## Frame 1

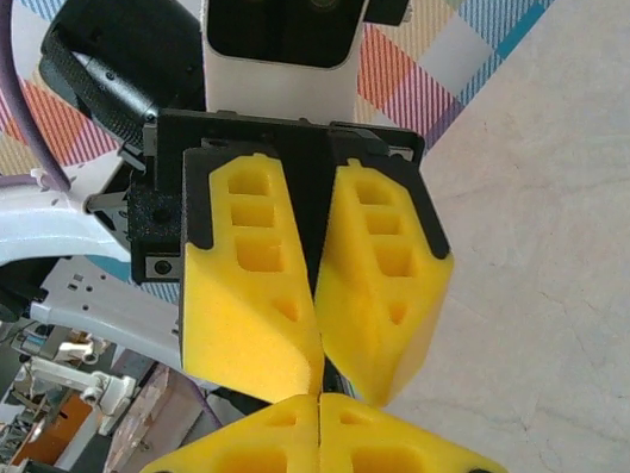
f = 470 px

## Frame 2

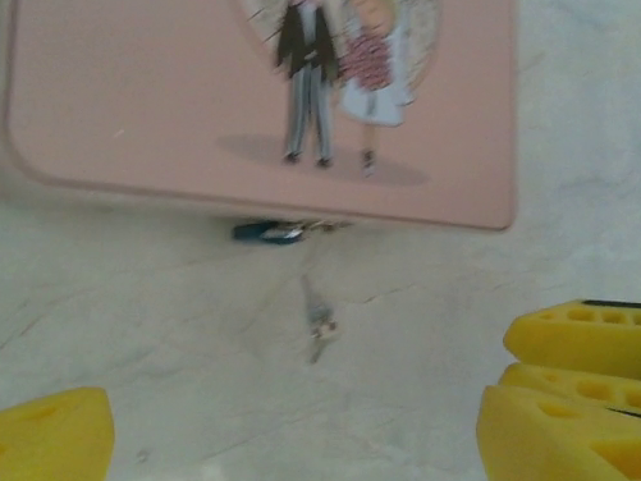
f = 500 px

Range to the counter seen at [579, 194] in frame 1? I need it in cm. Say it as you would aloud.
Forty-two centimetres.

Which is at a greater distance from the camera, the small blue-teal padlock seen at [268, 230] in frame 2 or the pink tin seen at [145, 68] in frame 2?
The small blue-teal padlock.

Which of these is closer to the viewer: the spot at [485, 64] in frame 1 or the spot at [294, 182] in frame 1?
The spot at [294, 182] in frame 1.

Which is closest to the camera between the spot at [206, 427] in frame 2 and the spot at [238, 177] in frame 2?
The spot at [238, 177] in frame 2.

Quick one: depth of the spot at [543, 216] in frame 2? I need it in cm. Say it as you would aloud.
Forty-six centimetres.

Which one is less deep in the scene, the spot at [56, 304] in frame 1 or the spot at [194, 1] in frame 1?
The spot at [56, 304] in frame 1.

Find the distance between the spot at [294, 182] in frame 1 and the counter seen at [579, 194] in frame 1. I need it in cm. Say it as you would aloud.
Thirty-six centimetres.

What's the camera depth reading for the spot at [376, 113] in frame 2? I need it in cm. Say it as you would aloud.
Twenty-one centimetres.

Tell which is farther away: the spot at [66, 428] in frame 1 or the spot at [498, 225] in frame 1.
The spot at [66, 428] in frame 1.

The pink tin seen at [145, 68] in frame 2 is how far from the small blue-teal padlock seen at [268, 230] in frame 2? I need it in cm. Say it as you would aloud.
Ten centimetres.

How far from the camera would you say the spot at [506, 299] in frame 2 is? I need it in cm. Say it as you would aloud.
Forty-two centimetres.

